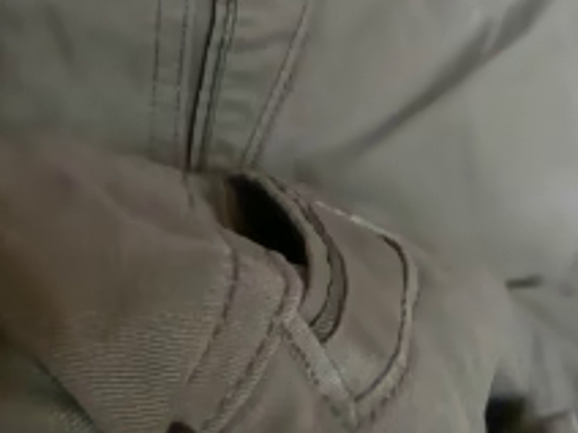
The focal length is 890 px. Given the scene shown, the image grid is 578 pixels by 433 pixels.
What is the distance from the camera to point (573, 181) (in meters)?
0.305

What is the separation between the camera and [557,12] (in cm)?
29.5

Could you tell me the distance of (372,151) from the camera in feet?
0.958

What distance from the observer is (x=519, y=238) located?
306mm

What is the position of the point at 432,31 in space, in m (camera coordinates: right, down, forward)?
(0.044, -0.059, 0.288)

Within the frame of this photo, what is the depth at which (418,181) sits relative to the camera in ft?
0.974

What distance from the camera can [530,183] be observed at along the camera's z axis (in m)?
0.302

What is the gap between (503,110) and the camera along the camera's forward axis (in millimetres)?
297

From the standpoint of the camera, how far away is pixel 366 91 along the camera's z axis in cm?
28.7

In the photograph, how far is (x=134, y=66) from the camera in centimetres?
27.6
